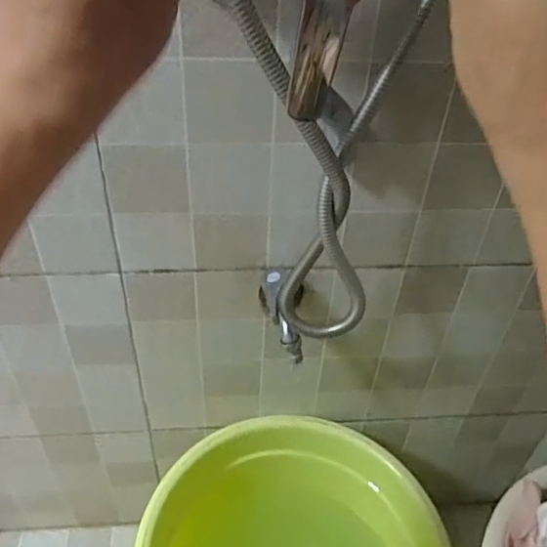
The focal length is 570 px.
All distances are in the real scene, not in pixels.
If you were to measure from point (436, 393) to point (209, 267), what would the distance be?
14.95 inches

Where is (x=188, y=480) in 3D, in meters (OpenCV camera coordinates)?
(-0.107, 0.258, 0.713)

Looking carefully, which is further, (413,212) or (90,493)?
(90,493)

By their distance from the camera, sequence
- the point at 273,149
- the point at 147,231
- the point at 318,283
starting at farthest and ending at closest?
the point at 318,283
the point at 147,231
the point at 273,149

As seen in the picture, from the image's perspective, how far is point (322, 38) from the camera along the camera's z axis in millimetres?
345

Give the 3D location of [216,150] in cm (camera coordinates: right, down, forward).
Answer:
(-5.1, -10.9, 50.8)

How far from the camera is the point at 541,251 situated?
21.3 centimetres

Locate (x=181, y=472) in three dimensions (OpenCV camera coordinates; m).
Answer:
(-0.114, 0.246, 0.706)

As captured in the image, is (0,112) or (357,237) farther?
(357,237)

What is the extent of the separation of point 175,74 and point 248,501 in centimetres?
62.4

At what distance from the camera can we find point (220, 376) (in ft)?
2.343

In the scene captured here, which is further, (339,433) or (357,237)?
(339,433)

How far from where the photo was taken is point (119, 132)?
0.484 m

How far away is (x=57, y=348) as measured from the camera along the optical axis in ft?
2.170

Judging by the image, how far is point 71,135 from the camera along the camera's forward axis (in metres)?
0.209

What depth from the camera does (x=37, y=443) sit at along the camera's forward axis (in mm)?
798

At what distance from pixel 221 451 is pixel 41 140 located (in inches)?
24.31

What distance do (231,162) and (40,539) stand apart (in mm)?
776

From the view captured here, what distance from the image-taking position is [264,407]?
2.530 feet

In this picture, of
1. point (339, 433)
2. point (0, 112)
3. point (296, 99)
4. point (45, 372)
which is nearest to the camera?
point (0, 112)

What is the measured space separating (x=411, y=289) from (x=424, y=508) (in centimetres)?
28.2

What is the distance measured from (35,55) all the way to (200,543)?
2.588ft

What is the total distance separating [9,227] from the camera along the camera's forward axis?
0.705ft
